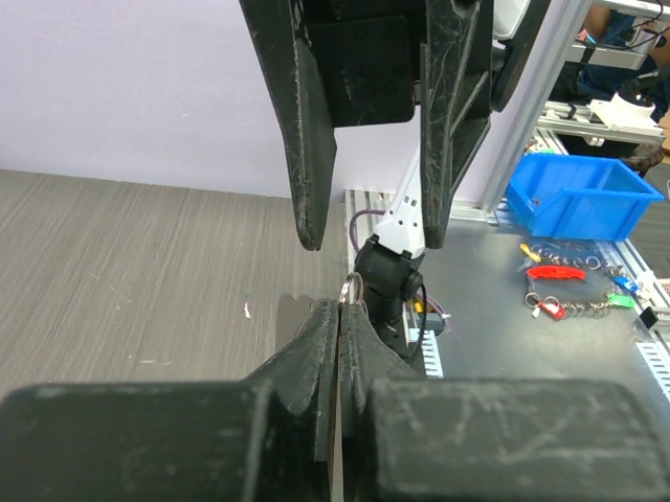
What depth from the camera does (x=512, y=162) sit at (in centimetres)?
85.6

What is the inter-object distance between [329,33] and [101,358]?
54.8cm

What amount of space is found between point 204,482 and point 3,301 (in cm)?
74.9

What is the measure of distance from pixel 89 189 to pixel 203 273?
0.305m

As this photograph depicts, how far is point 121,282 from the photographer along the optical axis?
677 mm

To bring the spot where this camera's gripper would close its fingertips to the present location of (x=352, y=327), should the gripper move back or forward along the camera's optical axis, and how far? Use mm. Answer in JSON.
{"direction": "back", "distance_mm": 34}

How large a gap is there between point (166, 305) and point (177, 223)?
0.187 meters

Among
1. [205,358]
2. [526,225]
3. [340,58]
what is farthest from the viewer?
[526,225]

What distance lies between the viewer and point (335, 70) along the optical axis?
19.5 cm

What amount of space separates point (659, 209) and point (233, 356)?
114.07 inches

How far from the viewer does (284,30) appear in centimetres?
15.7

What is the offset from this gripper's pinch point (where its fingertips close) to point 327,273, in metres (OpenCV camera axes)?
(-0.013, 0.018, 0.596)

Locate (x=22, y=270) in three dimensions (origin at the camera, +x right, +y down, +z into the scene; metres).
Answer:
(-0.462, 0.029, 0.672)

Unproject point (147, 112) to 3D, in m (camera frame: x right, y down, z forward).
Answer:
(-0.328, -0.242, 0.795)

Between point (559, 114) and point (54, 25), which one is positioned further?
point (559, 114)

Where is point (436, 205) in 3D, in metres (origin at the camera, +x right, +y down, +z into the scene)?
(0.034, -0.015, 0.151)

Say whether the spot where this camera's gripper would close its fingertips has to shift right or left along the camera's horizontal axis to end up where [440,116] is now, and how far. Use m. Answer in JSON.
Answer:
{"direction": "right", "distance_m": 0.034}

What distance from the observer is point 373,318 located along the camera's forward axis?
0.656 metres

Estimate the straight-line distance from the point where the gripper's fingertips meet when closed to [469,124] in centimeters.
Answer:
10.4

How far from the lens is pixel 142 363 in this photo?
0.586 metres

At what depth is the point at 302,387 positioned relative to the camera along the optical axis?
0.256 feet

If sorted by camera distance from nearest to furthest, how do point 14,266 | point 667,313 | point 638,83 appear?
point 14,266, point 667,313, point 638,83

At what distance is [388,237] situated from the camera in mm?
574

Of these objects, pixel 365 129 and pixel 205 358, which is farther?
pixel 365 129

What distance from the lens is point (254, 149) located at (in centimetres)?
84.1

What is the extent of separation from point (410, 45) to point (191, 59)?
650 millimetres

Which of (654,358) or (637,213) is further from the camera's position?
(637,213)
